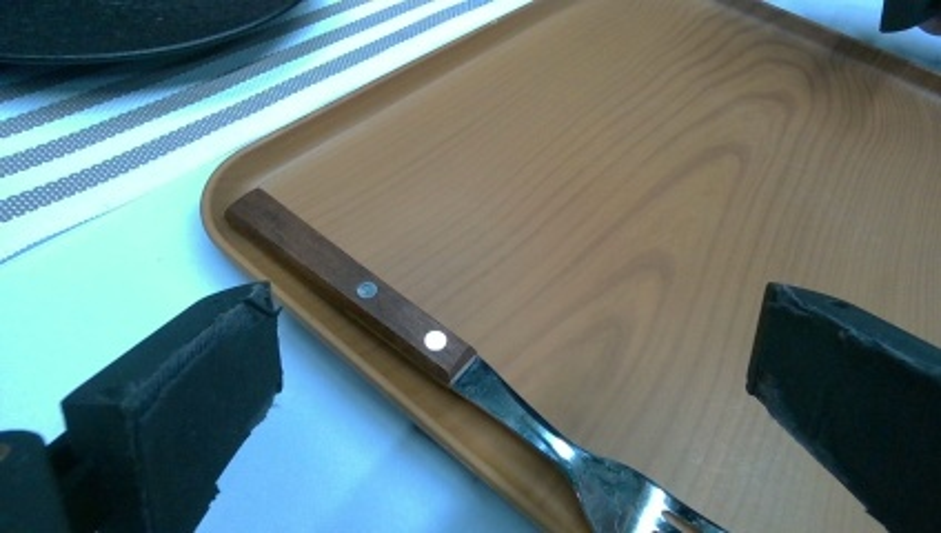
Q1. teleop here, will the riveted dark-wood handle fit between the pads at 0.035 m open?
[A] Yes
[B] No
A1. [A]

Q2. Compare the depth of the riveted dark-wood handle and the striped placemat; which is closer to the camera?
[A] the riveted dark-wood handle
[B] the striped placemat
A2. [A]

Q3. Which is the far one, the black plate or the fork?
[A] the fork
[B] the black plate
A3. [B]

